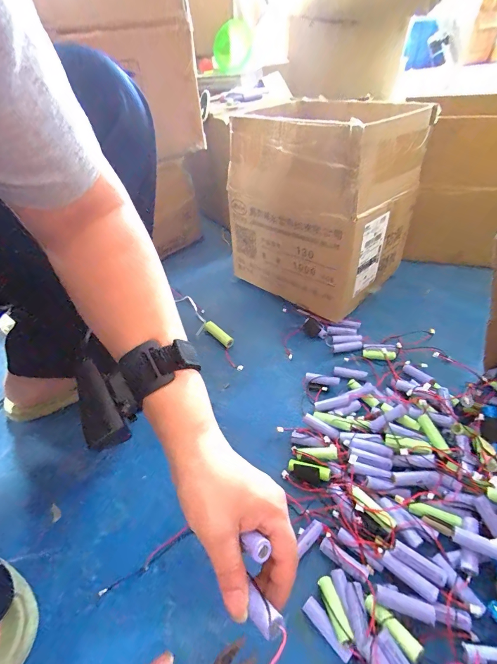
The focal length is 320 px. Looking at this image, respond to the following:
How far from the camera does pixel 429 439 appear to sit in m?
0.384

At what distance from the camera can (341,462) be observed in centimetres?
38.9

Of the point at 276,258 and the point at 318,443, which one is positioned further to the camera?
the point at 276,258

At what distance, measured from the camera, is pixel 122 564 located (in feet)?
1.175

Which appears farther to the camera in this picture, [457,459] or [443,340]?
[443,340]

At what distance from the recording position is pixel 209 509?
0.212 meters

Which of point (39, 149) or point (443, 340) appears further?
point (443, 340)

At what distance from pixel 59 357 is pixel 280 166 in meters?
0.442

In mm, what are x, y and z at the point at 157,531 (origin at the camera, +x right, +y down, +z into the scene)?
(-105, 230, 375)

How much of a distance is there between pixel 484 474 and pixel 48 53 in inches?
20.07

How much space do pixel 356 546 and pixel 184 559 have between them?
0.181 m

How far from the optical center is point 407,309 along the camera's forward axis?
0.665 m

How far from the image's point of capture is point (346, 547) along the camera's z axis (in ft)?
1.093

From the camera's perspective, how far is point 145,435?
0.452 meters

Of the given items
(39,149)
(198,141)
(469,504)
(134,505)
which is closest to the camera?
(39,149)

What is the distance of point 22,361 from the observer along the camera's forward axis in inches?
17.99

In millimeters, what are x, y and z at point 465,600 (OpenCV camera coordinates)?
(194, 239, 289)

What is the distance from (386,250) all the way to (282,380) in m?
0.301

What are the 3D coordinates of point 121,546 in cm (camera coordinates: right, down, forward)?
(-14.5, 24.7, 37.3)

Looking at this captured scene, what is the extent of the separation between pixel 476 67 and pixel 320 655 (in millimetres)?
2824

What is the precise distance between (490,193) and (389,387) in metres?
0.431

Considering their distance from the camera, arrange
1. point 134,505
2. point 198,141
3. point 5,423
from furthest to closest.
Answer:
point 198,141 > point 5,423 > point 134,505

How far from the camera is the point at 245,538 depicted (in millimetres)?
215
